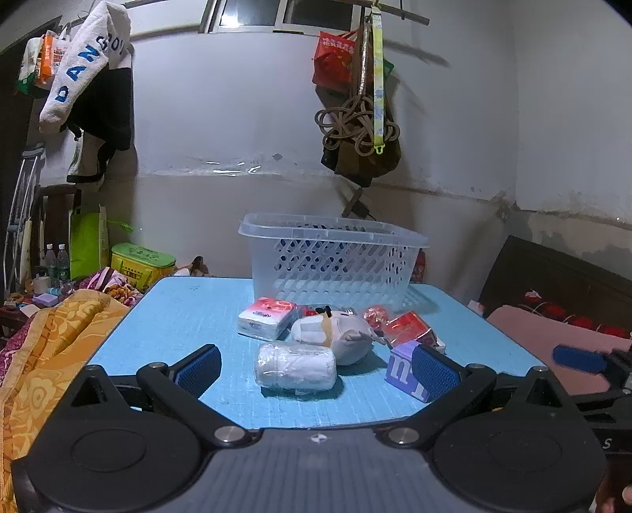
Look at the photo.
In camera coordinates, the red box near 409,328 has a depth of 34.0 centimeters.
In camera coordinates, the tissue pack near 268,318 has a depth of 34.6 centimeters.
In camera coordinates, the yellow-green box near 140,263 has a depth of 99.8 centimeters.
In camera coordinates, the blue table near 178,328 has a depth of 34.9 centimeters.
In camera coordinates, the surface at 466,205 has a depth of 123.0 centimeters.
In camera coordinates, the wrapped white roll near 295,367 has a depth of 24.4 centimeters.
